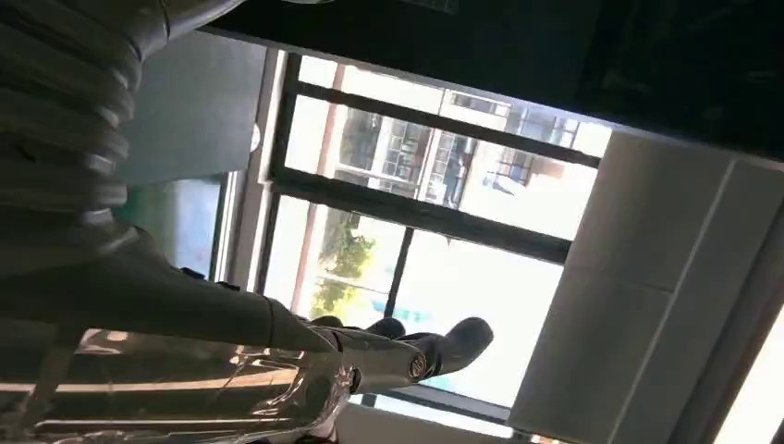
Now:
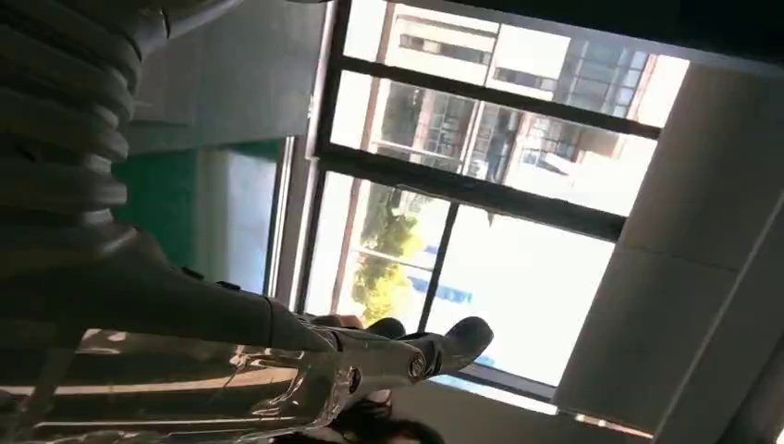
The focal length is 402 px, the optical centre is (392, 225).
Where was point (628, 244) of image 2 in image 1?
[574, 266]
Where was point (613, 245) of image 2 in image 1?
[561, 267]
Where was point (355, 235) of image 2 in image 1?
[312, 256]
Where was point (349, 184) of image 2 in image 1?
[305, 207]
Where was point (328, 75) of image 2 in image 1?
[283, 99]
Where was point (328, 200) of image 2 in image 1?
[282, 223]
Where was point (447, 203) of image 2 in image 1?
[403, 228]
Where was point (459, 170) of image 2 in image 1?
[416, 195]
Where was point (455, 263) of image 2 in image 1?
[411, 285]
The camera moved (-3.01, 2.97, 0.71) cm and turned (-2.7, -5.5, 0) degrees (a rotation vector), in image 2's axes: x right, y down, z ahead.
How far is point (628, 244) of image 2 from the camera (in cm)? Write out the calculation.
In image 1: (574, 266)
Lens distortion: small
Corrected for the turn = (574, 266) rotated by (2.7, 5.5, 0) degrees = (622, 248)
Disparity in x = 622 - 628 = -6 px, too small to triangulate
Depth by eye ≈ 242.9 cm
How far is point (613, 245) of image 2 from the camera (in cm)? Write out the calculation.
In image 1: (561, 267)
Lens distortion: small
Corrected for the turn = (561, 267) rotated by (2.7, 5.5, 0) degrees = (608, 249)
Disparity in x = 608 - 613 = -5 px, too small to triangulate
Depth by eye ≈ 257.9 cm
